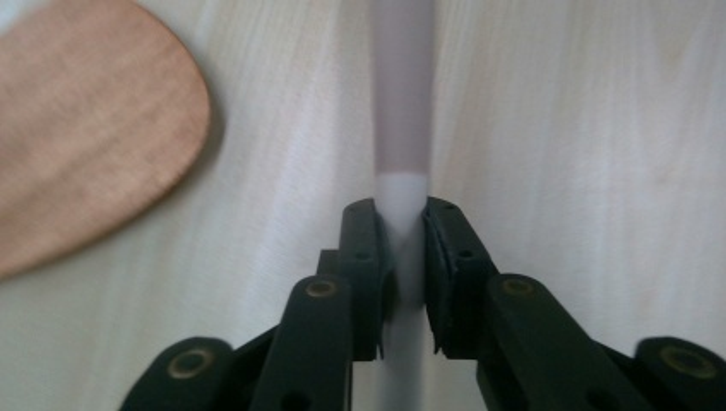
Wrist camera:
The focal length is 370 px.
depth from camera for the surface at (211, 271)
[cm]
=> Looks like 11.3 cm.
What's the range from the camera to the surface at (201, 117) (cm)?
=> Close to 11.3 cm.
What's the straight distance from the surface at (201, 117) over to the surface at (274, 33) (cm)?
=> Roughly 3.9 cm in a straight line.
Camera-to-surface at (103, 381) range (cm)?
=> I'd say 10.7 cm.
As seen in the photo, which lies farther from the camera: the surface at (446, 333) or the surface at (514, 29)?
=> The surface at (514, 29) is further away.
Give me the depth of the surface at (245, 225). [cm]
=> 11.5 cm, roughly.
